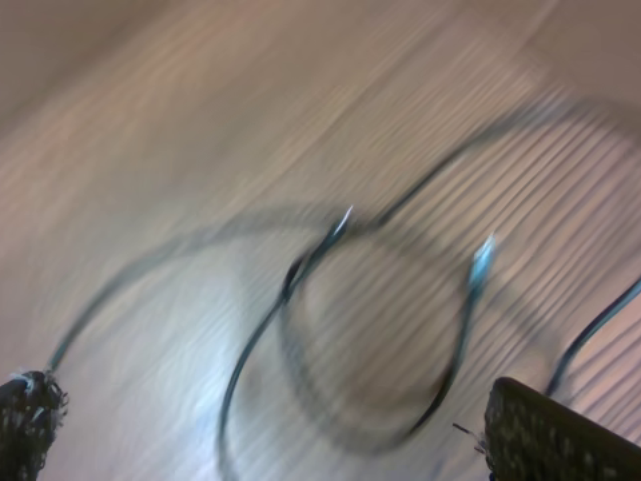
Question: Of pixel column 233, row 87 and pixel column 370, row 453, which has the smaller depth?
Answer: pixel column 370, row 453

Question: depth from camera for pixel column 386, row 429
(in cm) Digits only.
Answer: 26.7

Question: What's the camera's distance to pixel column 596, row 274, in cm? Digits only.
Answer: 29.1

Question: Camera distance of pixel column 572, row 190, in cm? Digits only.
Answer: 30.2

